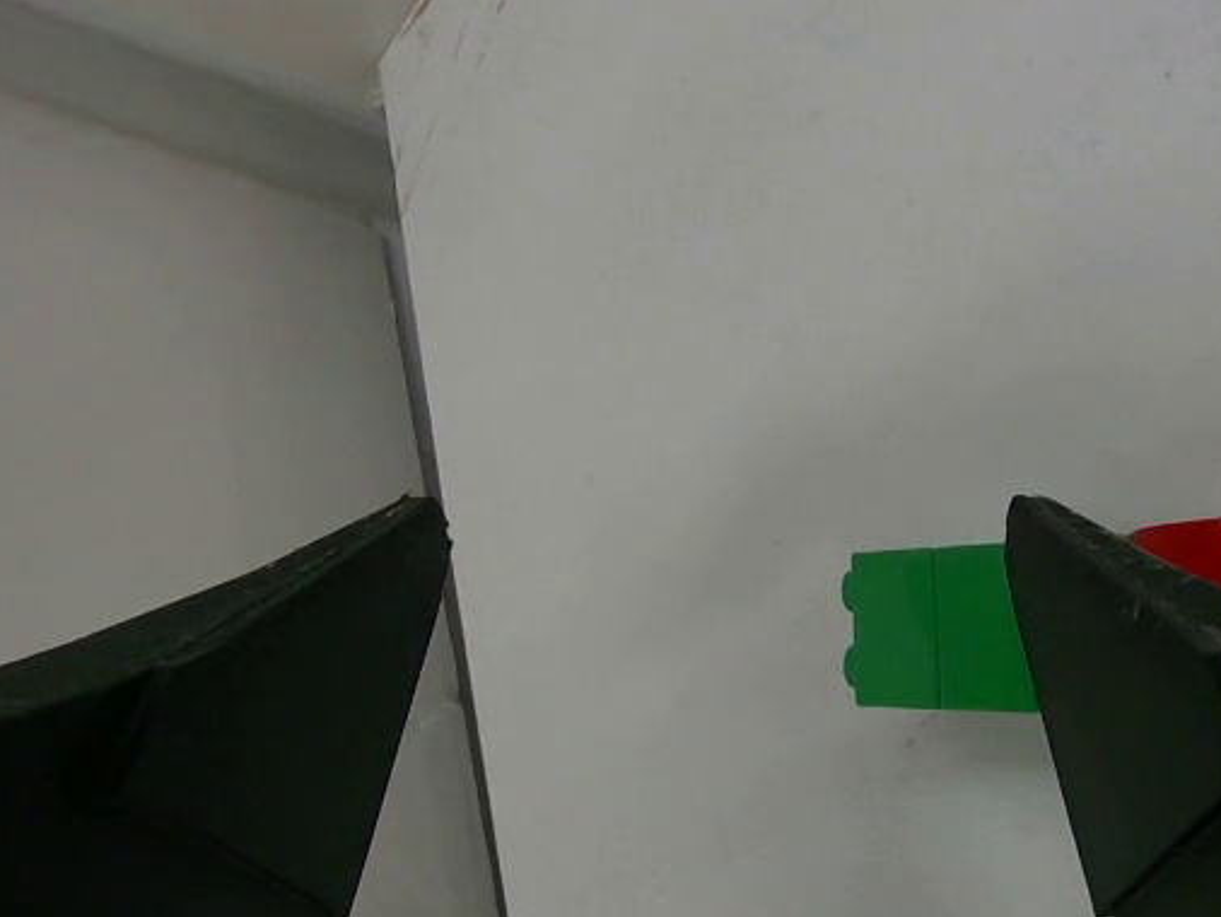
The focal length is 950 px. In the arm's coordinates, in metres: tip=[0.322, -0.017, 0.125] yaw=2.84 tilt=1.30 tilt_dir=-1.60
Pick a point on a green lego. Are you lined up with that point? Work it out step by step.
Green lego: pixel (937, 643)
Going straight down, the gripper lands at: (929, 556)
Offset right in the picture ≈ 0.000 m
Offset up in the picture ≈ -0.018 m
Picture right, in the arm's axes = (cos(yaw), sin(yaw)) = (cos(2.84), sin(2.84)) = (-0.955, 0.297)
Picture up, in the arm's axes = (-sin(yaw), cos(yaw)) = (-0.297, -0.955)
Move = offset right × picture right + offset up × picture up = 0.000 × (-0.955, 0.297) + (-0.018) × (-0.297, -0.955) = (0.005, 0.017) m
Target = tip + move = (0.322, -0.017) + (0.005, 0.017) = (0.327, 0.000) m
Length of the move = √(0.005² + 0.017²) = 0.018 m
Lined up (within 0.02 m)? 0.018 < 0.02, so yes
